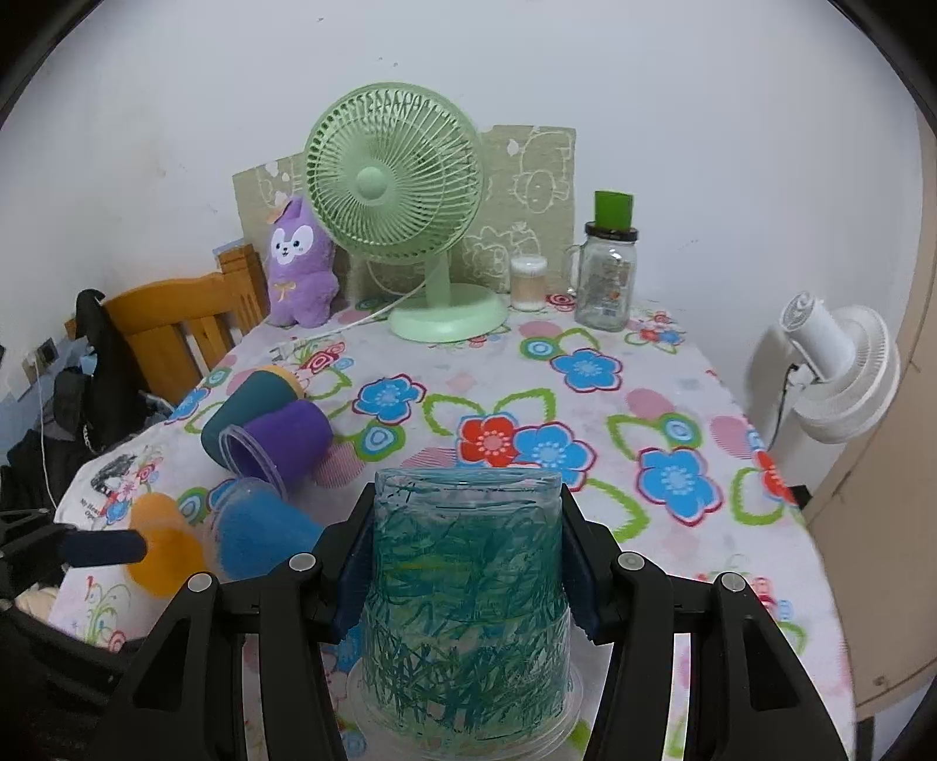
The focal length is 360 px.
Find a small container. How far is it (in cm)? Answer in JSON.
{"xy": [528, 282], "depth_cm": 50.9}
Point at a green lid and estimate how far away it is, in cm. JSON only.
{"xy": [613, 211], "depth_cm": 38.2}
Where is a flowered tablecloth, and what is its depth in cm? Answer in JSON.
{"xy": [673, 527], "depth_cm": 22.6}
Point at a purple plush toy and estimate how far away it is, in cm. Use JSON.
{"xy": [298, 263], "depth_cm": 49.2}
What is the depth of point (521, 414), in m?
0.343
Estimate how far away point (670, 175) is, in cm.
43.6
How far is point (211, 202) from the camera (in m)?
0.505
